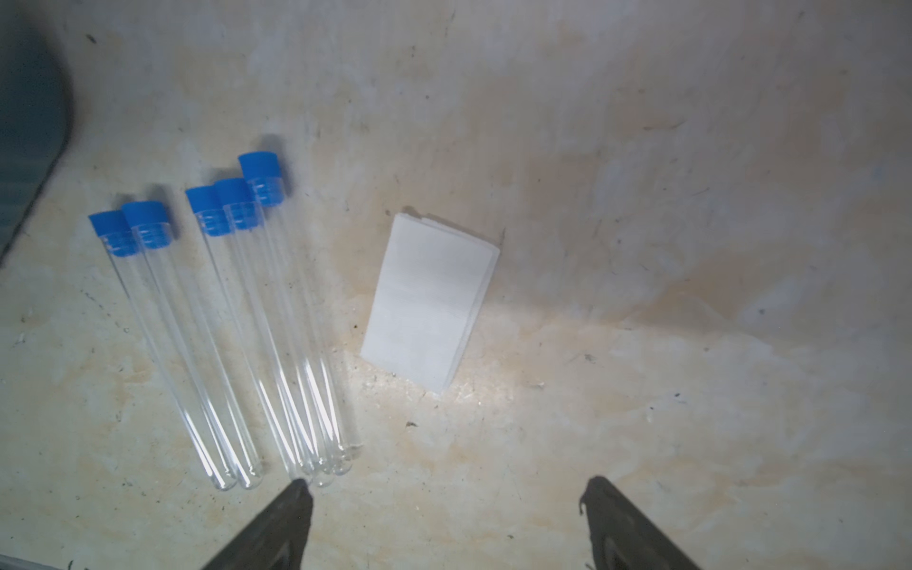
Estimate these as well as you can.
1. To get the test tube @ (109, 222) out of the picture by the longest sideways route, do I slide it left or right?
Right
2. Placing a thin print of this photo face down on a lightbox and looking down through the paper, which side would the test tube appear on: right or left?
Right
